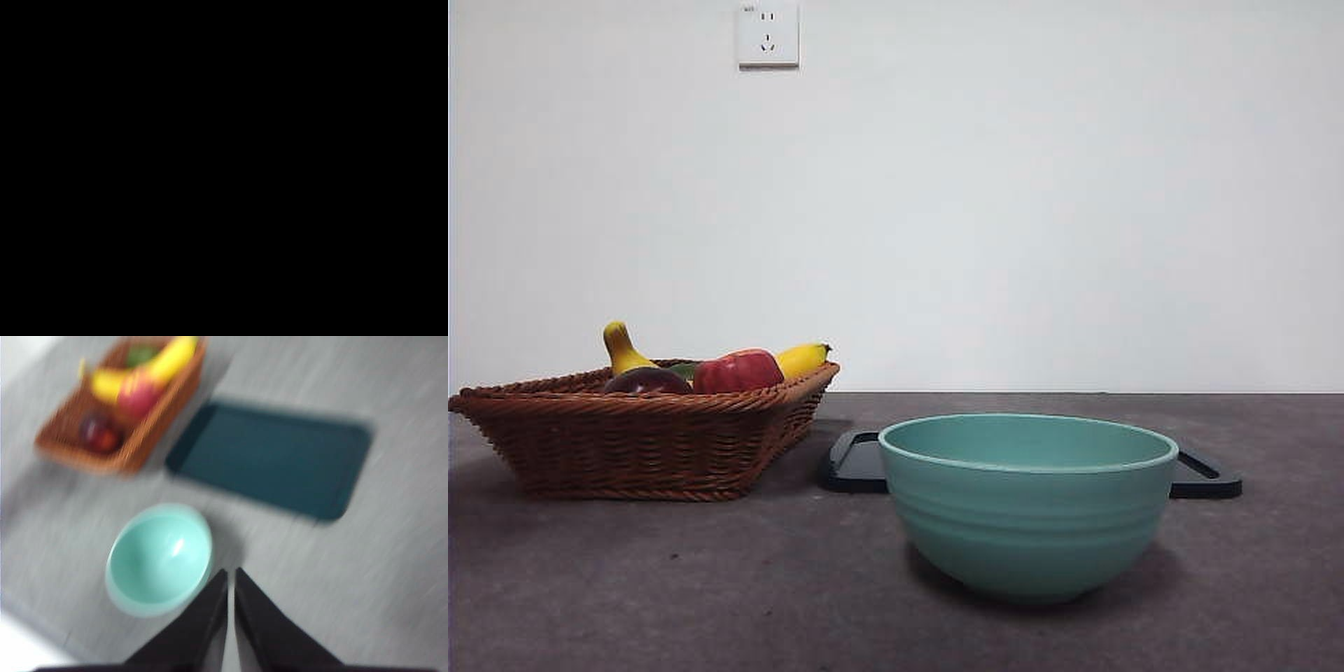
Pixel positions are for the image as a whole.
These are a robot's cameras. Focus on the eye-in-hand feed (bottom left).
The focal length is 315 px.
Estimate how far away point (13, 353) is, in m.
0.730
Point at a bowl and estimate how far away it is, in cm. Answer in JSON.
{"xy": [159, 559], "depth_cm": 39.6}
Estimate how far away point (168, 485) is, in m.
0.461
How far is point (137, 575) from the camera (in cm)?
37.5
